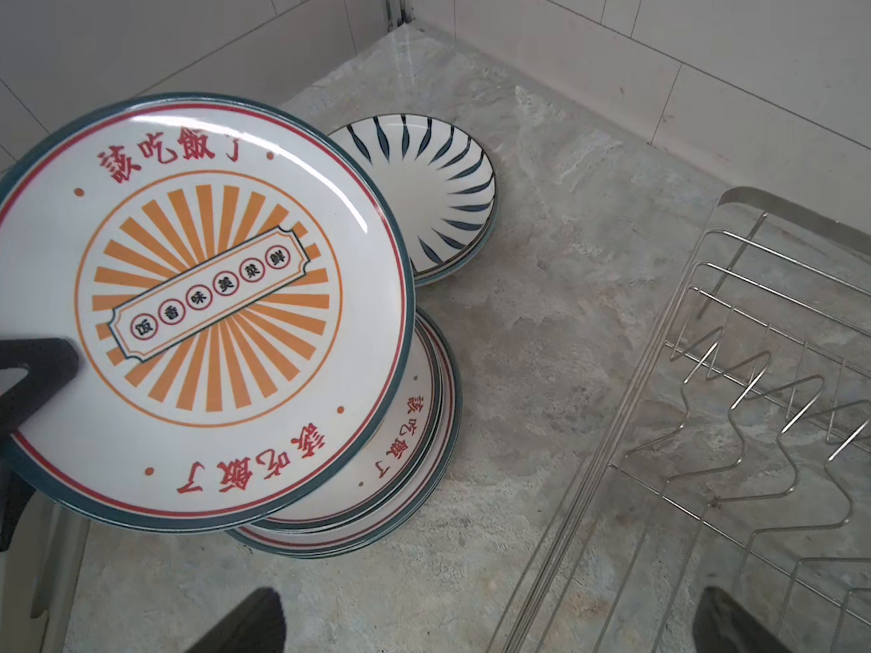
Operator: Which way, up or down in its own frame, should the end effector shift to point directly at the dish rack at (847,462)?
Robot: down
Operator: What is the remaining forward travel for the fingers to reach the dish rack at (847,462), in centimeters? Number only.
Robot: 21
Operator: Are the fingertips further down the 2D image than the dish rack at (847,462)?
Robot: yes
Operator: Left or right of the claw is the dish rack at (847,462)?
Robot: right
